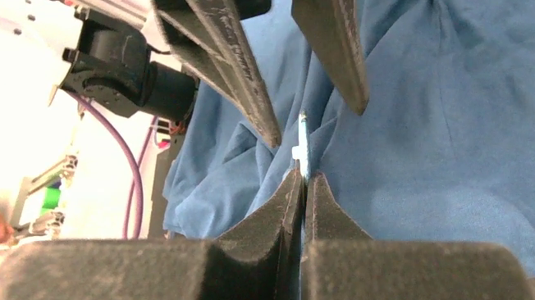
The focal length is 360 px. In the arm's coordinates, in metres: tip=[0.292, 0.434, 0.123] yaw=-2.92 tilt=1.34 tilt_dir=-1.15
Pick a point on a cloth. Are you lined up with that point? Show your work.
Cloth: pixel (499, 150)
Spot straight below the gripper: (420, 214)
Offset right in the image ≈ 0.053 m
Offset up in the image ≈ 0.030 m
Image right, in the arm's axes = (cos(yaw), sin(yaw)) = (cos(-2.92), sin(-2.92)) = (-0.976, -0.220)
Image up, in the arm's axes = (-sin(yaw), cos(yaw)) = (0.220, -0.976)
Move = offset right × image right + offset up × image up = 0.053 × (-0.976, -0.220) + 0.030 × (0.220, -0.976) = (-0.045, -0.041) m
Target = tip + move = (0.292, 0.434) + (-0.045, -0.041) = (0.247, 0.393) m
Length of the move = √((-0.045)² + (-0.041)²) = 0.061 m
Lined up (within 0.02 m)? 0.061 ≥ 0.02, so no
